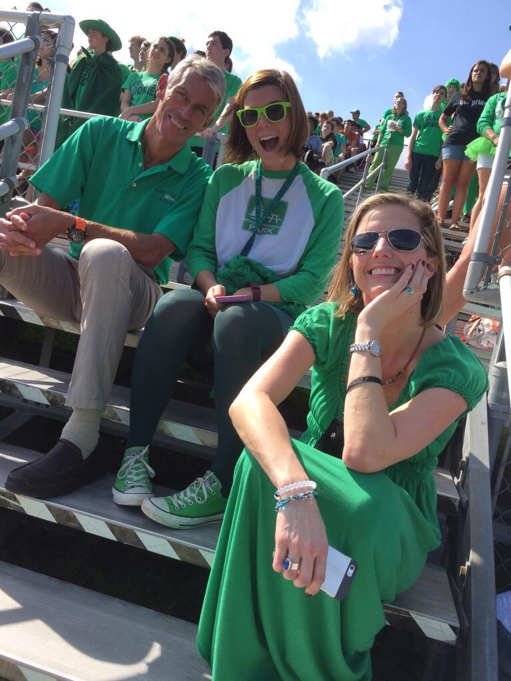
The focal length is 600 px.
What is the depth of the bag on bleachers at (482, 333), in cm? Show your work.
Edges: (463, 329), (496, 337)
Real size ≈ 21.0 cm
Size in the image = √((496 - 463)² + (337 - 329)²) = 34 px
Depth = focal length · real size / size in the image = 600 · 21.0 / 34 = 370.6 cm
